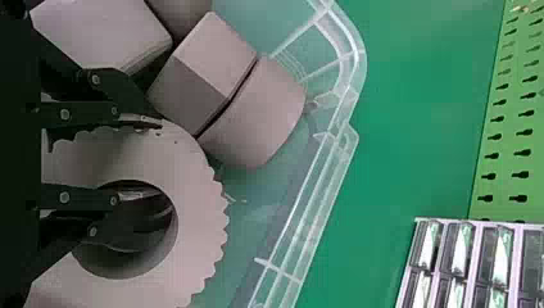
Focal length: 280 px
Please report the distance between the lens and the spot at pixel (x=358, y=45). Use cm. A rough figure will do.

21 cm

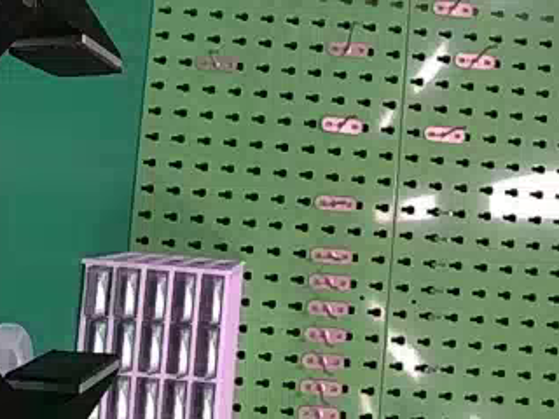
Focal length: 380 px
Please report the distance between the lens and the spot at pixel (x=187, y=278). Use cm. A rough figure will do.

57 cm

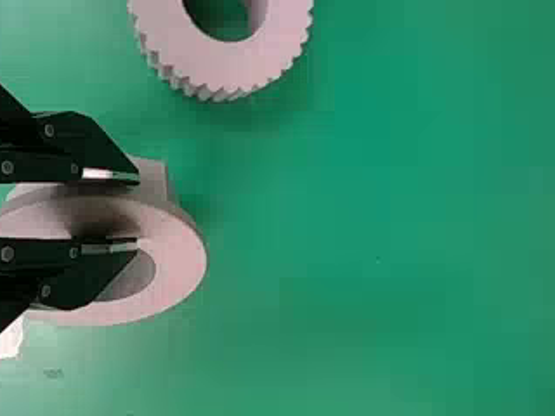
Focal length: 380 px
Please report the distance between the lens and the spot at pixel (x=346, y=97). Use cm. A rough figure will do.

30 cm

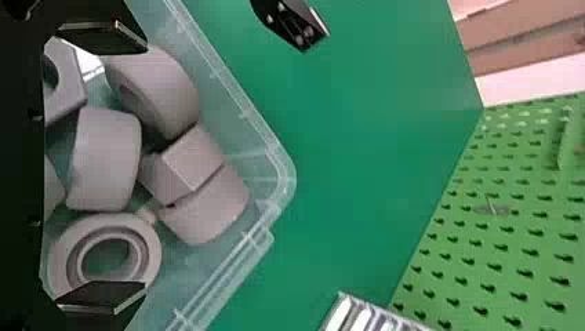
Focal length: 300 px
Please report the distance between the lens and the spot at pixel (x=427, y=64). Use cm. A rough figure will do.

79 cm

